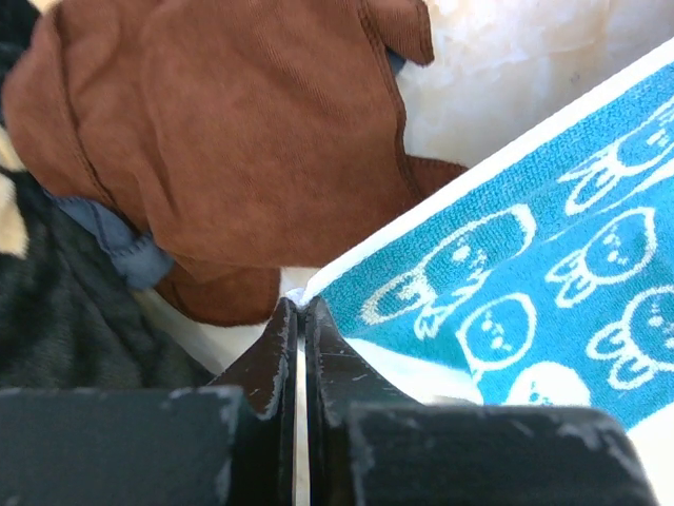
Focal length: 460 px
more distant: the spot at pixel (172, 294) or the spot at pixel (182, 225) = spot at pixel (172, 294)
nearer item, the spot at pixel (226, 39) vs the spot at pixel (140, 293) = spot at pixel (226, 39)
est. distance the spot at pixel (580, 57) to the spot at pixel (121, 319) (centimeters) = 30.1
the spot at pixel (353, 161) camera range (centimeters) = 26.0
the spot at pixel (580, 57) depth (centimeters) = 27.4
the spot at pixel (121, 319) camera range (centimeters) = 23.9
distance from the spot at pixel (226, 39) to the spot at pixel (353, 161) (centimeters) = 9.6
